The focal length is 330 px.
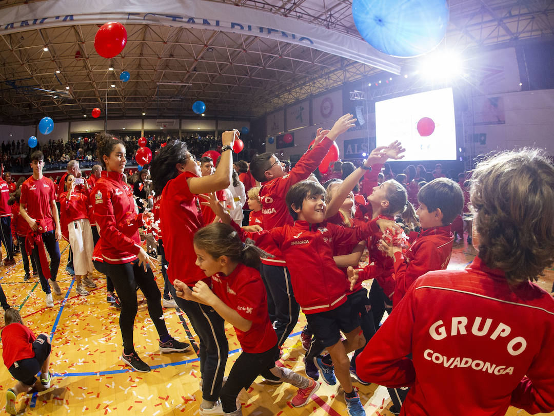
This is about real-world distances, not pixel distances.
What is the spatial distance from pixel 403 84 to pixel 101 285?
12206 mm

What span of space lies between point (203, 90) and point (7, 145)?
43.1 ft

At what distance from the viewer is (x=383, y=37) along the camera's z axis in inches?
137

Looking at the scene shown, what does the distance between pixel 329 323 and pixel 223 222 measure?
37.5 inches

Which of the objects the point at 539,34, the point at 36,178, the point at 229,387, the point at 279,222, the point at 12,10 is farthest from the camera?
the point at 539,34

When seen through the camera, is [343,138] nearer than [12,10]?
No

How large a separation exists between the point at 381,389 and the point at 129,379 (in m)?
2.11

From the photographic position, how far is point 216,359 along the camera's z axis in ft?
7.31

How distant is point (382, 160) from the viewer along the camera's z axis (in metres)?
2.30

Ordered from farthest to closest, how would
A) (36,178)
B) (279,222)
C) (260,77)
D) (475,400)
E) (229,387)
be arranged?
1. (260,77)
2. (36,178)
3. (279,222)
4. (229,387)
5. (475,400)

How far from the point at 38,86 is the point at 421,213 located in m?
21.0

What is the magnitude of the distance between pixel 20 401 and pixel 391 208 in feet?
10.3

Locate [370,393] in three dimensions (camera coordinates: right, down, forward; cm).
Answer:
(74, 144, 254)

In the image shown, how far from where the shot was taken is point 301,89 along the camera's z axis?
19.2m

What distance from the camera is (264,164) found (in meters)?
3.20

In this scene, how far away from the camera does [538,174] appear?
0.79m

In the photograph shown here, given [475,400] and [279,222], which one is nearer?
[475,400]

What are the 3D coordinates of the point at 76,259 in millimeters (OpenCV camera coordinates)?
(-2895, 739, 5051)

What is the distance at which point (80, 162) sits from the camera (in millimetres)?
19677

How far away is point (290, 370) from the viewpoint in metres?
2.47

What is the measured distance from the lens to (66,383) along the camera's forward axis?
2954 mm

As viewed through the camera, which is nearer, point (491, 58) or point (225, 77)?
point (491, 58)

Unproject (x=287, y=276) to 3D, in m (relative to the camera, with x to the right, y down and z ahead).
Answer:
(0.09, 0.54, 2.64)
